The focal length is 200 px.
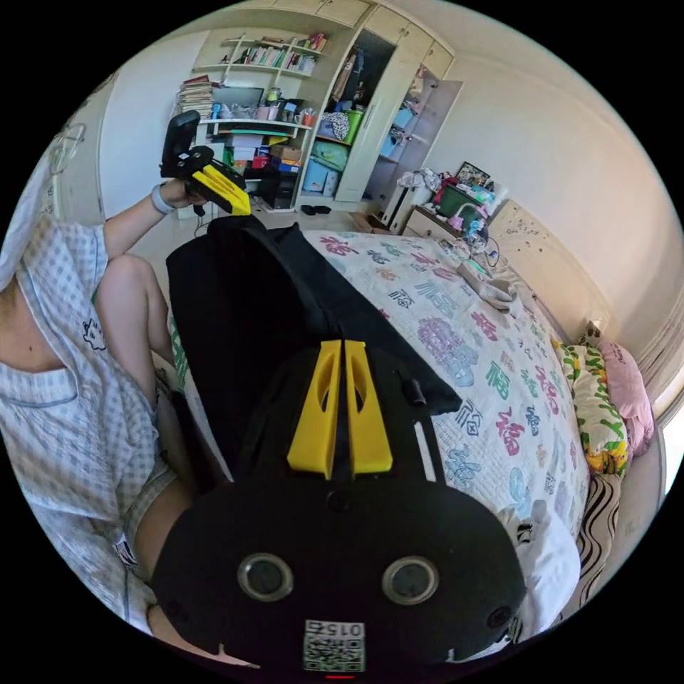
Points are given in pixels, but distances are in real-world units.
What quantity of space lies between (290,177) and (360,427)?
85.84 inches

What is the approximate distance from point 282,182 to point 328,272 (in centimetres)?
176.6

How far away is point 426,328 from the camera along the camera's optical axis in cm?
44.9

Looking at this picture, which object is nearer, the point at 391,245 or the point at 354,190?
the point at 391,245

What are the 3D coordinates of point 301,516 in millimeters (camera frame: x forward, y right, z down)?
(41, -11, 44)

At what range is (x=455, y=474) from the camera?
0.868 feet

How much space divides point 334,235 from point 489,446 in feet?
2.367

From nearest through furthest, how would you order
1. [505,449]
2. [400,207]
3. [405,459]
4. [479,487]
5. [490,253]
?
[405,459] < [479,487] < [505,449] < [490,253] < [400,207]

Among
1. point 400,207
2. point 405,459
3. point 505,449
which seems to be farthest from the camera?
point 400,207

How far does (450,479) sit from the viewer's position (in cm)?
25.8

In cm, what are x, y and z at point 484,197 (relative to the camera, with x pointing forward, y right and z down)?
(118.5, 123.0, -130.2)

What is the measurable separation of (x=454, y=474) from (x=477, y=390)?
204 millimetres

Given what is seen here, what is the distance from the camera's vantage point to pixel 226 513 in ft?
0.126

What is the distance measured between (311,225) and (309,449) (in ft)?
6.735

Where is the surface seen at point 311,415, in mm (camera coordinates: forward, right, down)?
(74, -12, 26)

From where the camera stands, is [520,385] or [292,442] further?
[520,385]

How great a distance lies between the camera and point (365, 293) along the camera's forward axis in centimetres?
46.0

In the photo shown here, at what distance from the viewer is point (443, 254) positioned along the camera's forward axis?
0.893 meters

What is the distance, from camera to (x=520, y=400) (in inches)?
16.36

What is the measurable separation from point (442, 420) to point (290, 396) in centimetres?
33.1

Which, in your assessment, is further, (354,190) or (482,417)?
(354,190)

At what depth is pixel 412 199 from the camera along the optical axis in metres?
1.518

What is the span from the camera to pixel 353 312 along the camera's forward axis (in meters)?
0.392
